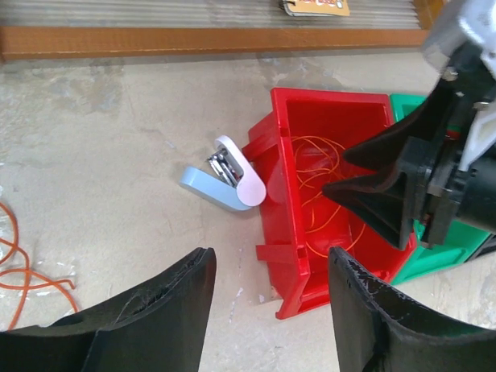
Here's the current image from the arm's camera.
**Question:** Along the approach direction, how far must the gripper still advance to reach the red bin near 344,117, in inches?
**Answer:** 8 in.

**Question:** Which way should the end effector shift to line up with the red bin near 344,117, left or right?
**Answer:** Right.

